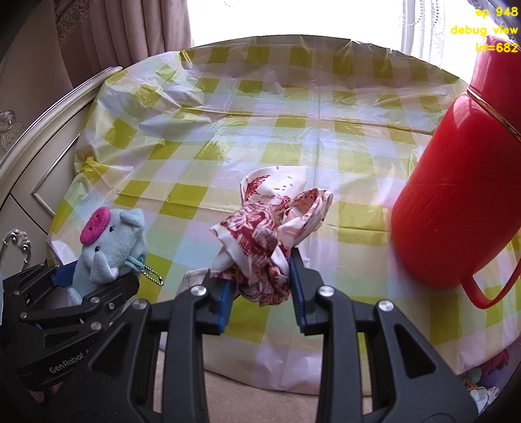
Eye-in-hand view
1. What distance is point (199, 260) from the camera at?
About 0.195m
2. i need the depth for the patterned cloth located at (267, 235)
About 0.091m
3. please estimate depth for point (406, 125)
About 0.320m
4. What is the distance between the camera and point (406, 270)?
About 0.159m
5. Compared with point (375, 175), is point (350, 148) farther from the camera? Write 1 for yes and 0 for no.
1
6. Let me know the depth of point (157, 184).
About 0.281m
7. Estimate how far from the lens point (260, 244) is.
About 0.090m
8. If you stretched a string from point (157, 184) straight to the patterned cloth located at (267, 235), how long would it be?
About 0.258m
